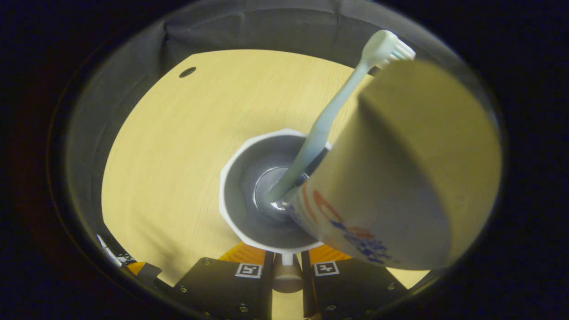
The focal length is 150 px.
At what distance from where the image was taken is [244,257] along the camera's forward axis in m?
0.068

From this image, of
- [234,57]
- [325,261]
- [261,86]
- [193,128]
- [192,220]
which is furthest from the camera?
[234,57]

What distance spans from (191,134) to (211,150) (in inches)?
2.47

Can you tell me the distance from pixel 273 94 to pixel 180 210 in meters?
0.287

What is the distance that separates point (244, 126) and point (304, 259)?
21.9 centimetres

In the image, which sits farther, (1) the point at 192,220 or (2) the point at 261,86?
(2) the point at 261,86

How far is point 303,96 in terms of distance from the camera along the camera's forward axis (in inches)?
9.75

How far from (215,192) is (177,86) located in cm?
35.1

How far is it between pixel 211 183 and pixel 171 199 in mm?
93

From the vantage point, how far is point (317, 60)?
0.966ft

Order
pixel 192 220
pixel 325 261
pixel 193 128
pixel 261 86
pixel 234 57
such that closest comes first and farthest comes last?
pixel 325 261 < pixel 192 220 < pixel 193 128 < pixel 261 86 < pixel 234 57

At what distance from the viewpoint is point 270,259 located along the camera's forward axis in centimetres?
6.9

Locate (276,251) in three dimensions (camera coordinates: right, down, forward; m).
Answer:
(-0.005, 0.064, 0.073)

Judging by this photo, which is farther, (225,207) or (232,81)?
(232,81)

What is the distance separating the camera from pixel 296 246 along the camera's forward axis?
3.04 inches

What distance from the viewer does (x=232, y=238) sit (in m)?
0.174

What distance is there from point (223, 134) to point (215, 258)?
0.764 ft

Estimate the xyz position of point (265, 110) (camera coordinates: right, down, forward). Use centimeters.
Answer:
(-3.3, -9.8, 23.6)

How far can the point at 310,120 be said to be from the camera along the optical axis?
0.231 meters

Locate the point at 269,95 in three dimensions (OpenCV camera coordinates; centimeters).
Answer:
(-2.7, -13.8, 24.7)

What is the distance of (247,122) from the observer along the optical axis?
0.746 ft

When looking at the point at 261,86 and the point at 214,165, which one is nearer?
the point at 214,165

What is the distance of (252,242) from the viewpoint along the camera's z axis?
7.3 cm
